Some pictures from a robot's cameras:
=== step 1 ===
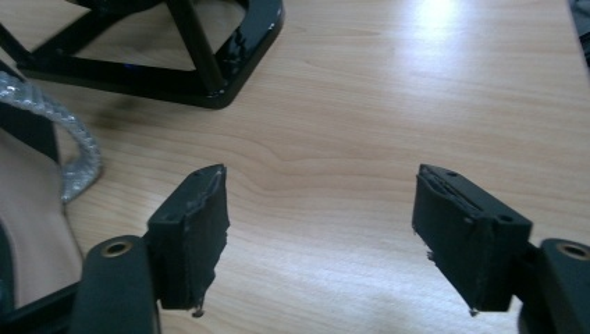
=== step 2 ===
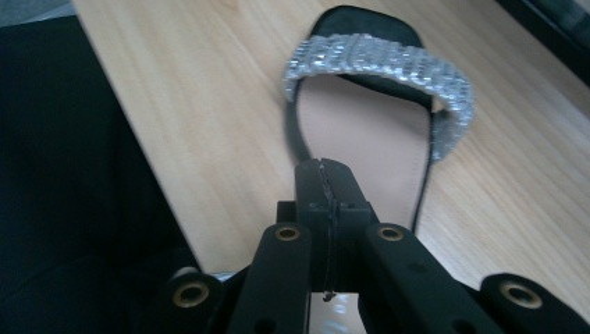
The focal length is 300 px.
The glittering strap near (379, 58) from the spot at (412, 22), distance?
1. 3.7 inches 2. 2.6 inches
1.
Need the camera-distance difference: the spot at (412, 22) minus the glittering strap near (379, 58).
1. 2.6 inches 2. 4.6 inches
1.
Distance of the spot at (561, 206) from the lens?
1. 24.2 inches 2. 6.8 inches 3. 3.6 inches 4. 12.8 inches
2.
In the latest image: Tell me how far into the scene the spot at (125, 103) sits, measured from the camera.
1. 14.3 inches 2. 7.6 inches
2.
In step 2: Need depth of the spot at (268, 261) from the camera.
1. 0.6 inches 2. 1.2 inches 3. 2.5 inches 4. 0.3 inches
3.
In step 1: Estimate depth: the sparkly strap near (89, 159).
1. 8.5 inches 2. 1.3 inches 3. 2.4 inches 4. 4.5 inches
1.
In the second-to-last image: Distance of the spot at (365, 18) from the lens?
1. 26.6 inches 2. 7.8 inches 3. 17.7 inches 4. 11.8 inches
4.
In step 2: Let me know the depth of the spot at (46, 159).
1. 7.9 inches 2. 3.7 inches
1.
